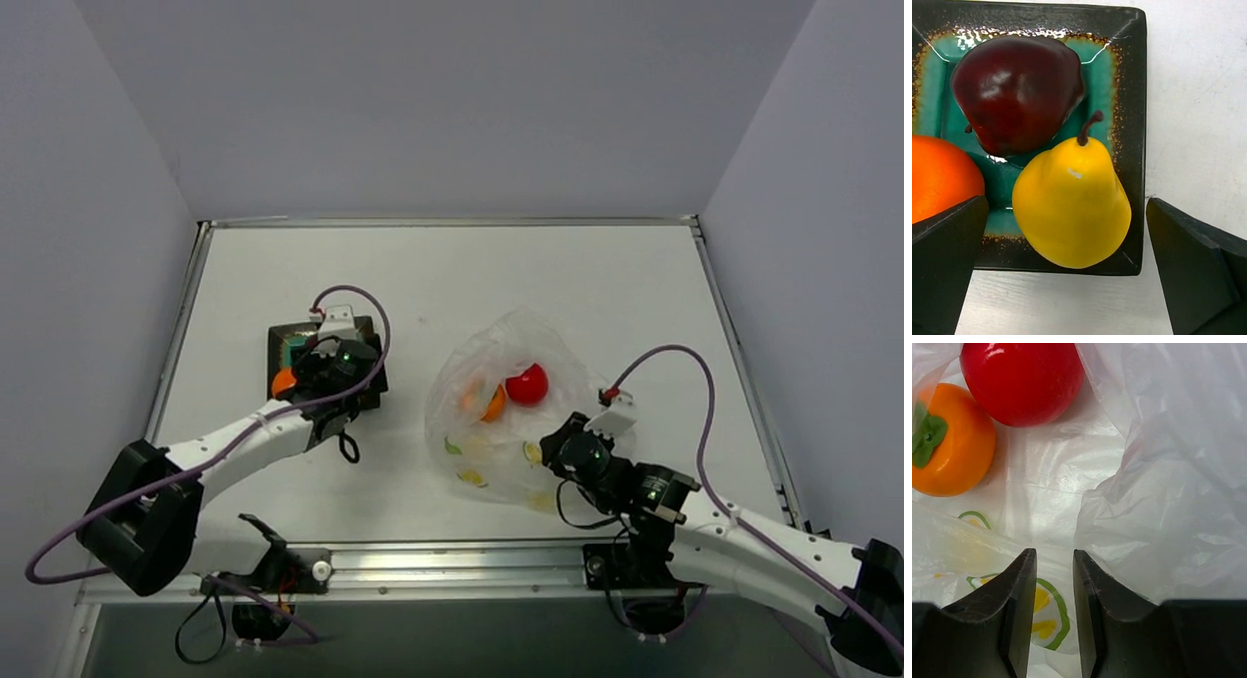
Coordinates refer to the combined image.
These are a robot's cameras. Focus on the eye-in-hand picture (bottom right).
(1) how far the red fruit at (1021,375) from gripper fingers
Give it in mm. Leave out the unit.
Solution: 104
